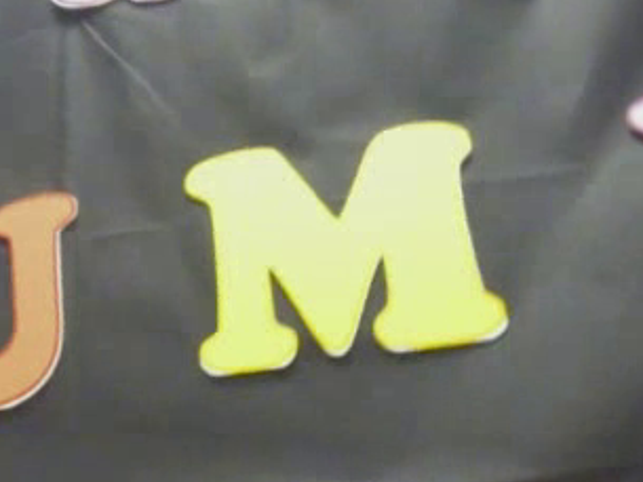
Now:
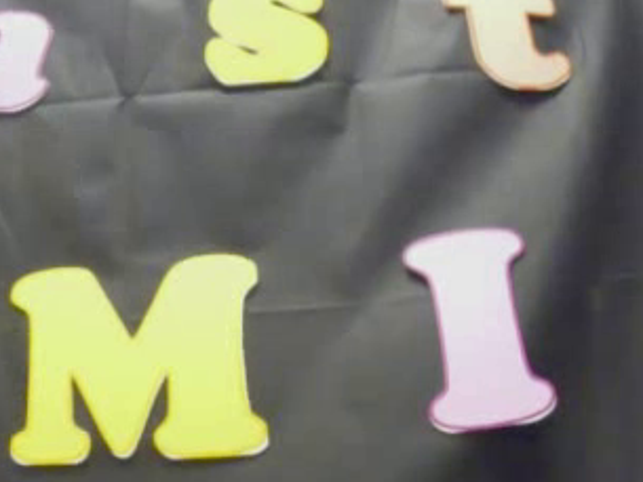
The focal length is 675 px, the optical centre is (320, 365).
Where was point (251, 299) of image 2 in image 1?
[468, 168]
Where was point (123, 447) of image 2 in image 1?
[337, 343]
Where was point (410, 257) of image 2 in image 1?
[634, 118]
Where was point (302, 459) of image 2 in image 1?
[545, 343]
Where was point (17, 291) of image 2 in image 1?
[193, 180]
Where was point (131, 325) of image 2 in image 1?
[334, 204]
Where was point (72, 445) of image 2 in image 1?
[276, 346]
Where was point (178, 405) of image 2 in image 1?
[398, 288]
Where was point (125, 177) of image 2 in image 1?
[302, 53]
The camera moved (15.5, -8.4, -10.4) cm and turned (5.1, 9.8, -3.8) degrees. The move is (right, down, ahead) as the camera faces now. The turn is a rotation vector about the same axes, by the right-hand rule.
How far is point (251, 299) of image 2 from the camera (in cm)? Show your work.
Same point in image 1: (468, 168)
Lens distortion: too large to triangulate
Estimated depth: about 89.9 cm
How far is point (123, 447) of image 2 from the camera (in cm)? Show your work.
Same point in image 1: (337, 343)
Lens distortion: too large to triangulate
Estimated depth: about 85.6 cm
